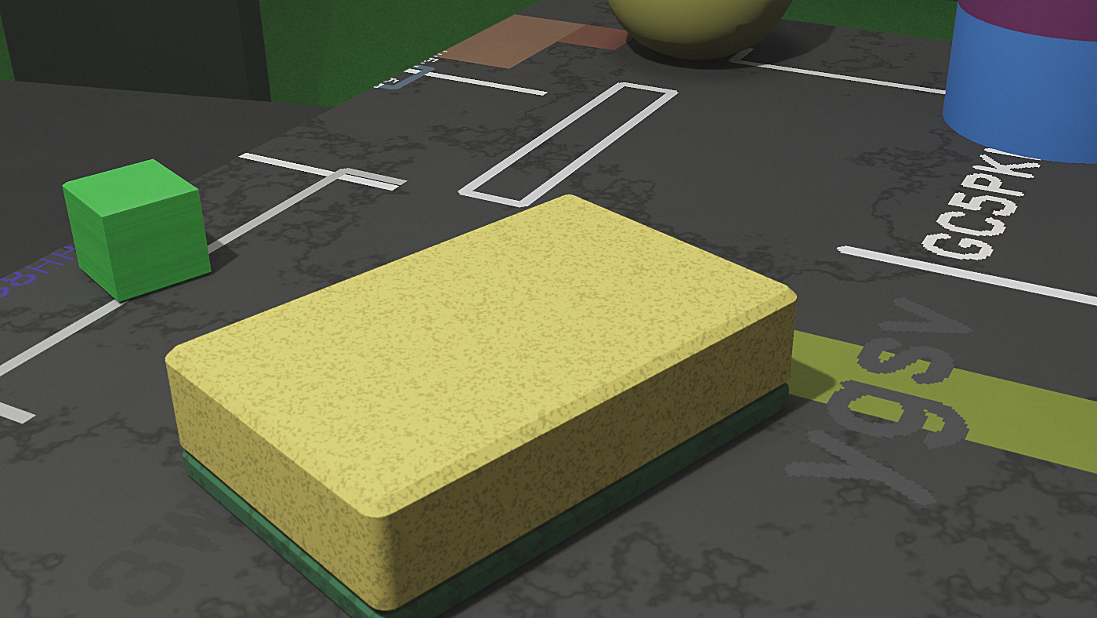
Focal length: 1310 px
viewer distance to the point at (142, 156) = 17.4 inches
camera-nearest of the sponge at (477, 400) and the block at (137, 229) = the sponge
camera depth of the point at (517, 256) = 11.8 inches
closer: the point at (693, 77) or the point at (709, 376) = the point at (709, 376)
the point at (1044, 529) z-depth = 10.2 inches
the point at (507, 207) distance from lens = 15.6 inches
